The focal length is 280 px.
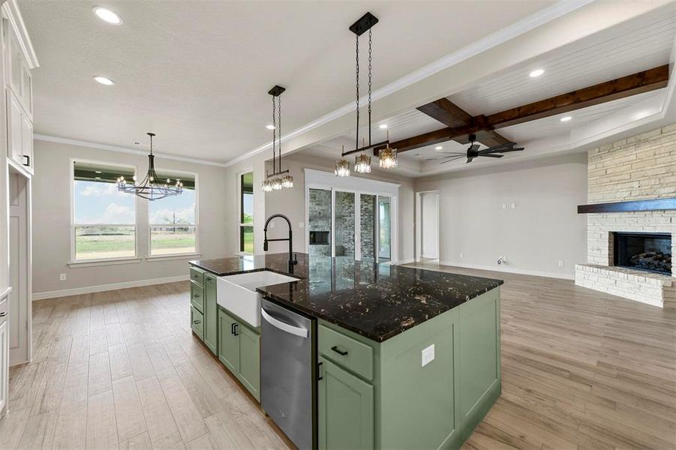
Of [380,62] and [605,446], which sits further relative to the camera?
[380,62]

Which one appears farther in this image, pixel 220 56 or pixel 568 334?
pixel 568 334

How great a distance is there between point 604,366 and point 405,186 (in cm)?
650

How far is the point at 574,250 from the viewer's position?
5977 millimetres

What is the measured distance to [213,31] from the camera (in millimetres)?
2223

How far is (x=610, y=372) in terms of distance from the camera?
92.8 inches

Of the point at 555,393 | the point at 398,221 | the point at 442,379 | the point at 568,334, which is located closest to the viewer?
the point at 442,379

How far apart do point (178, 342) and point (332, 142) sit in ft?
14.0

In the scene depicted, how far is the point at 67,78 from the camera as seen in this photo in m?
2.90

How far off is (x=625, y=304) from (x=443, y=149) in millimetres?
4101

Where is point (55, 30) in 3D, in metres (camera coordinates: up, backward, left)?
(1.51, -2.20, 2.20)

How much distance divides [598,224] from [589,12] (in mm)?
4891

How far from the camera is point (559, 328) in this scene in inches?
130

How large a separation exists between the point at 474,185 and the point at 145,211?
782 cm

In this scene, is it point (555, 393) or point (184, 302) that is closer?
point (555, 393)

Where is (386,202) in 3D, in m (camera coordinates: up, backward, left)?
(0.65, -8.06, -1.39)

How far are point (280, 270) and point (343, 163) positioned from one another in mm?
1187

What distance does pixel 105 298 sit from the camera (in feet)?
16.0

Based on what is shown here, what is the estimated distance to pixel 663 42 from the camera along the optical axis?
8.49 feet

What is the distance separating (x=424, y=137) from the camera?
17.4 feet

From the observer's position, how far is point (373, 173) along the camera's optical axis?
24.3ft

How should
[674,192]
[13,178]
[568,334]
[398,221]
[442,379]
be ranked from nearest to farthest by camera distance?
[442,379]
[13,178]
[568,334]
[674,192]
[398,221]

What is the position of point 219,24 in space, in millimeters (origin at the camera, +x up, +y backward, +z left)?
(1527, -2150, 902)
